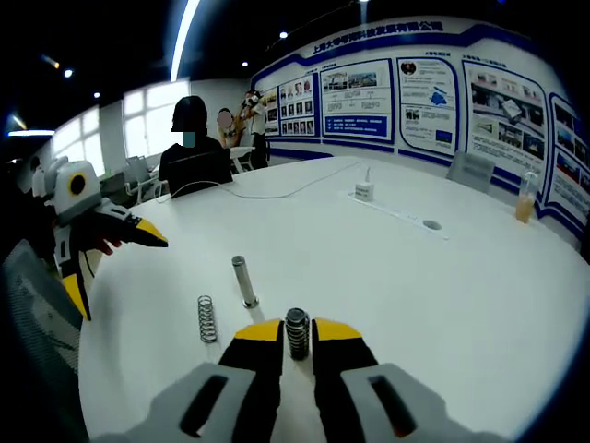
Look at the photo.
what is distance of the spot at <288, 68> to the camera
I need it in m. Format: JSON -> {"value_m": 2.66}
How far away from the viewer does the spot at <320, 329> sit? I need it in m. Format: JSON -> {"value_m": 0.09}
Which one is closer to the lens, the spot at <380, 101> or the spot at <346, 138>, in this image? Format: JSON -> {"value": "spot at <380, 101>"}
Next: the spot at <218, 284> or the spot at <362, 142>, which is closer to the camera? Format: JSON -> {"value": "spot at <218, 284>"}
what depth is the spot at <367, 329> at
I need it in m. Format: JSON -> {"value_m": 0.15}
